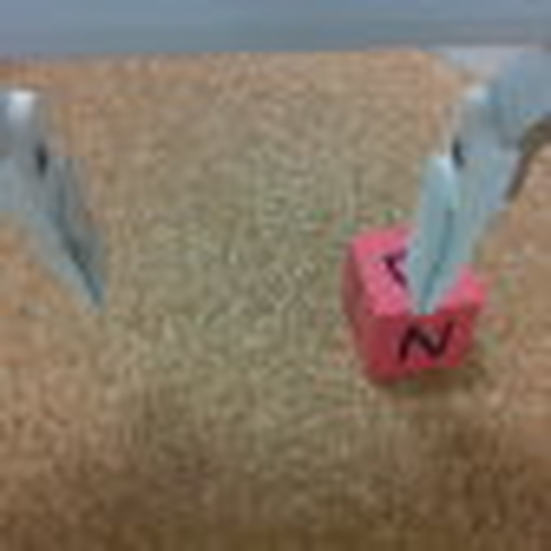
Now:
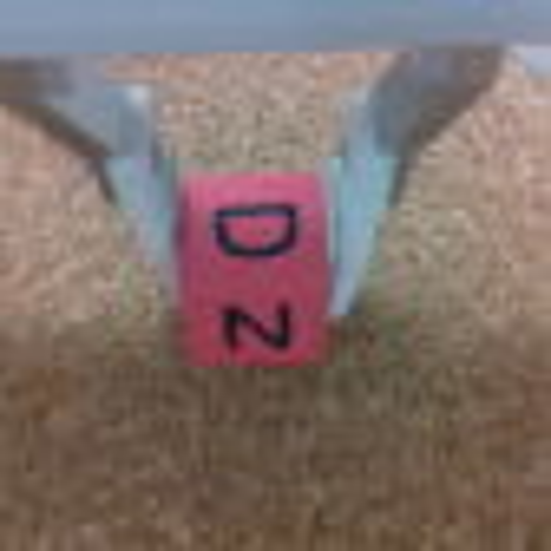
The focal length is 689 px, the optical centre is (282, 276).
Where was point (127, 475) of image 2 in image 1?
[318, 460]
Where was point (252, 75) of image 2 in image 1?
[346, 148]
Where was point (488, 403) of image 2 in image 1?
out of view
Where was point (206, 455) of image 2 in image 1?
[374, 443]
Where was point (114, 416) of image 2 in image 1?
[298, 418]
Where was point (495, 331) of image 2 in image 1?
out of view
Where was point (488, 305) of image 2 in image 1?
out of view
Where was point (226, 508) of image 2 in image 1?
[397, 480]
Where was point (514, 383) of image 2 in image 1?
out of view
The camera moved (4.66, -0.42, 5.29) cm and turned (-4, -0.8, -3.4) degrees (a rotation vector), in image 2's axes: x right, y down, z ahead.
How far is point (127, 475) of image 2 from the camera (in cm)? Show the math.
In image 1: (318, 460)
Lens distortion: small
With the camera's turn undone = (318, 460) rotated by (4, 0.8, 3.4) degrees = (318, 412)
Disparity in x = 318 − 127 = 191 px
Pixels from centre = 318 − 282 = 36 px
Depth = (focal length × move right − pixels from centre × move ahead) ÷ disparity = (689 × 4.66 − 36 × 5.29) ÷ 191 = (3210.74 − 190.44) ÷ 191 = 3020.3 ÷ 191 = 15.8 cm
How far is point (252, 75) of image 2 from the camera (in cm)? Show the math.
In image 1: (346, 148)
Lens distortion: small
With the camera's turn undone = (346, 148) rotated by (4, 0.8, 3.4) degrees = (366, 102)
Disparity in x = 366 − 252 = 114 px
Pixels from centre = 366 − 282 = 84 px
Depth = (focal length × move right − pixels from centre × move ahead) ÷ disparity = (689 × 4.66 − 84 × 5.29) ÷ 114 = (3210.74 − 444.36) ÷ 114 = 2766.38 ÷ 114 = 24.3 cm
